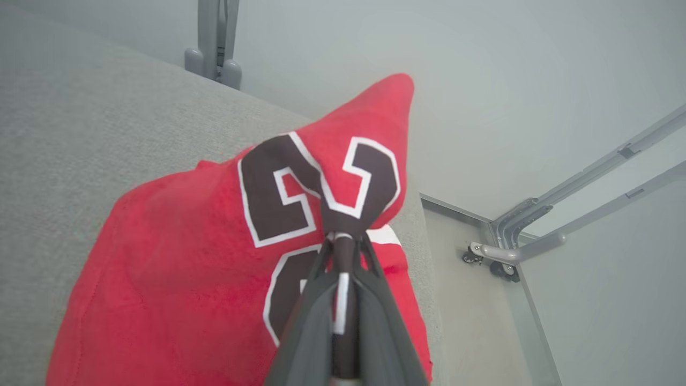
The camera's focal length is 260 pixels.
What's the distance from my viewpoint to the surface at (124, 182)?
approx. 202 mm
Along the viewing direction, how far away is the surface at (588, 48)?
approx. 478 mm
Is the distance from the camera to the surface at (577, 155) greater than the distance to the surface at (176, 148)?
yep
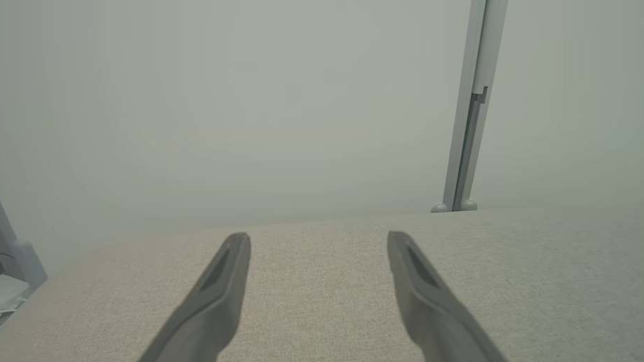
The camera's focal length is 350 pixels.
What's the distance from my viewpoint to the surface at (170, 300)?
approx. 343 mm
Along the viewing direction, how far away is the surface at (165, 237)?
approx. 486 mm
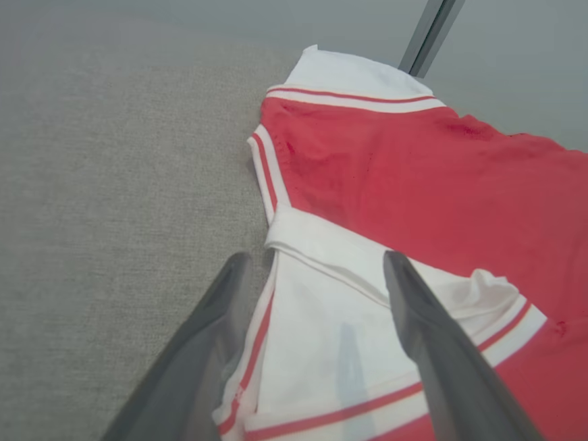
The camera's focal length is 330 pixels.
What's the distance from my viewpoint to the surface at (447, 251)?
approx. 191 mm
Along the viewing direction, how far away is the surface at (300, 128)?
approx. 218 mm
